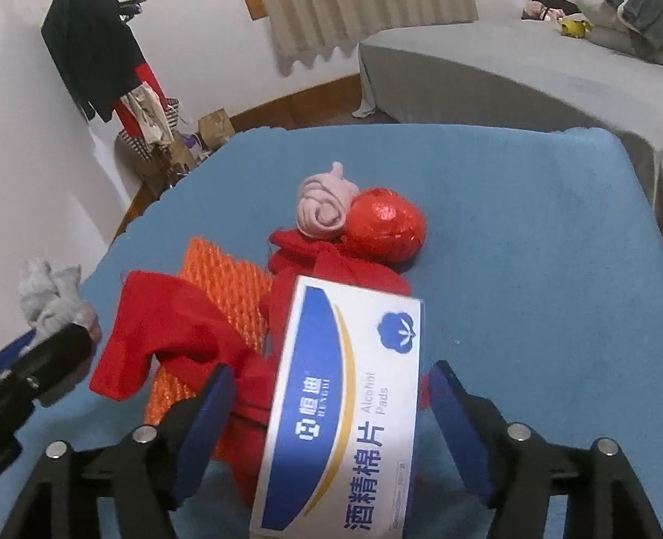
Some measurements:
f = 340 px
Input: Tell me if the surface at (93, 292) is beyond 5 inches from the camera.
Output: yes
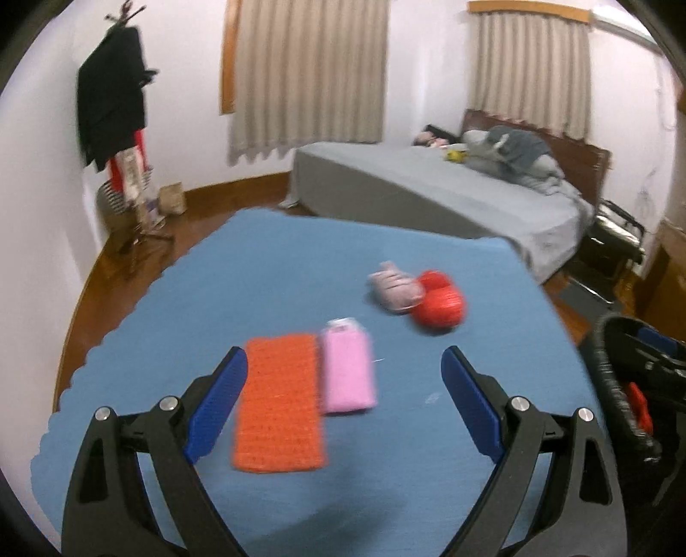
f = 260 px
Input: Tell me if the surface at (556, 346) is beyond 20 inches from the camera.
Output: no
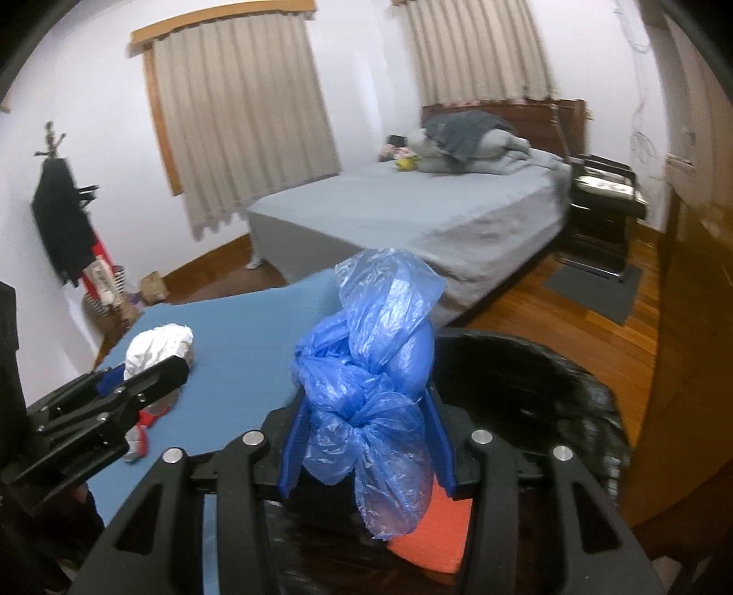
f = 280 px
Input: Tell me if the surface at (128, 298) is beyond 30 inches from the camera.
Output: yes
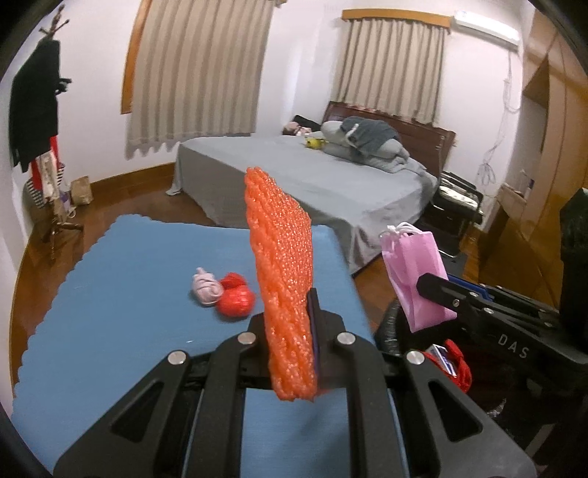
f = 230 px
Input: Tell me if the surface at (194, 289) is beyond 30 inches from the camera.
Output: no
